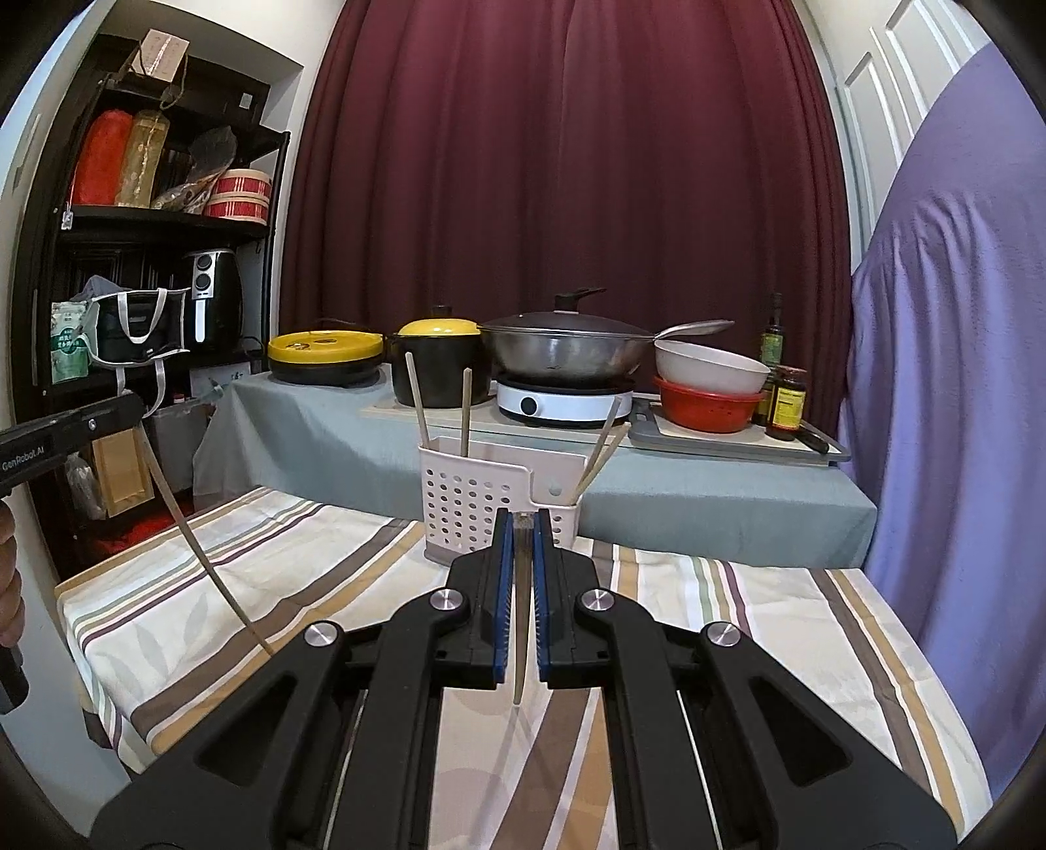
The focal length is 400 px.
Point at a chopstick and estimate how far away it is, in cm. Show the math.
Location: (412, 373)
Endpoints: (408, 351), (426, 449)
Apparent span = √((426 − 408)² + (449 − 351)²) = 100 px
Physical span ≈ 11.7 cm
Depth = focal length × physical span ÷ apparent span = 400 × 11.7 ÷ 100 = 46.8 cm
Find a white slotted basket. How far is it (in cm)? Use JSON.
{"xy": [463, 491], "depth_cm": 43.8}
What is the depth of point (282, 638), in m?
0.297
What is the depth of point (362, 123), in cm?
102.6
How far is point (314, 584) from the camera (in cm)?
39.3
